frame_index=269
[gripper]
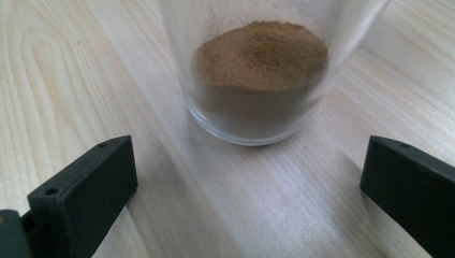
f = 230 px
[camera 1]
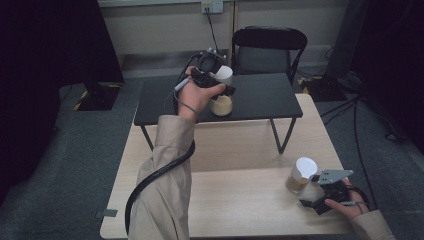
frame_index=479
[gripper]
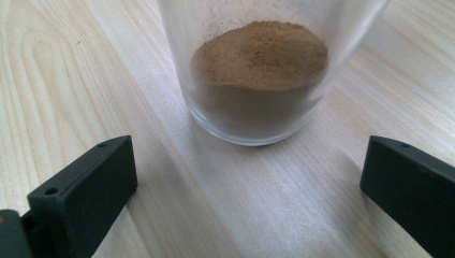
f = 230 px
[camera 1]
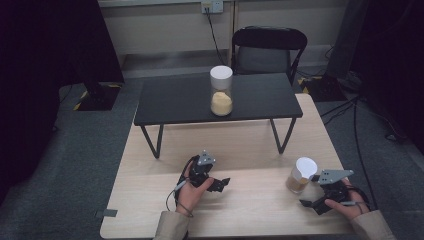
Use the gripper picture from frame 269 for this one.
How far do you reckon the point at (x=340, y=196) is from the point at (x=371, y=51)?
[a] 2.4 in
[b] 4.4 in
b
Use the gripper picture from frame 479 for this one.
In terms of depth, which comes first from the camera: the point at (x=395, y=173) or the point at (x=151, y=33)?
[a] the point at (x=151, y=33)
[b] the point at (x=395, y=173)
b
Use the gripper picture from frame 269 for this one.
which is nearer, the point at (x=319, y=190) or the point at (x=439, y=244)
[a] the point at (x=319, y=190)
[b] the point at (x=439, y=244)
b
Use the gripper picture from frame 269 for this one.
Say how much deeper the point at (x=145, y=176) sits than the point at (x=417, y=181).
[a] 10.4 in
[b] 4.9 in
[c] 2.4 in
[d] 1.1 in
c
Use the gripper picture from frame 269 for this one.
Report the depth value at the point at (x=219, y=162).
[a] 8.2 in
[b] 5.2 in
b
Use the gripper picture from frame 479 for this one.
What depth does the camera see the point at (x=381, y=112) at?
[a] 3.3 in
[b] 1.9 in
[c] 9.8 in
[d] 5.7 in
d
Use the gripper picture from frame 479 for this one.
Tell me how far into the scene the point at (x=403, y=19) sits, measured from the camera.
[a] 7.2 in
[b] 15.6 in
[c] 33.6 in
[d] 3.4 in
a
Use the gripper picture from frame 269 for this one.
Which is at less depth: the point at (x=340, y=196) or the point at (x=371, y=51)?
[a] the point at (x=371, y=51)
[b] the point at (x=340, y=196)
b
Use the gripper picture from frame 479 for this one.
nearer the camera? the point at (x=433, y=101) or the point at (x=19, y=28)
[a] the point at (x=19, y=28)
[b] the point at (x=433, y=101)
b
